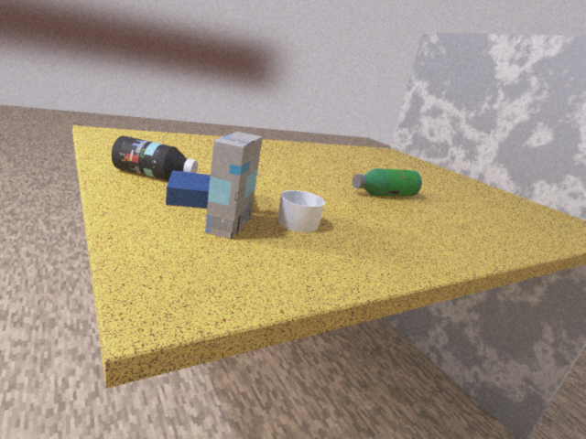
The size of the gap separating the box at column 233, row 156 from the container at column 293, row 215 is 4.0 centimetres.
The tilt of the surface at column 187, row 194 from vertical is 1 deg.
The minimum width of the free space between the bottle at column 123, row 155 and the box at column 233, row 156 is 11.6 centimetres.
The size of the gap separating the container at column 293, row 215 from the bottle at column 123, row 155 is 17.5 centimetres.
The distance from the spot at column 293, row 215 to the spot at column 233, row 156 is 13.8 centimetres.
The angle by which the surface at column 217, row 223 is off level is 90 deg.
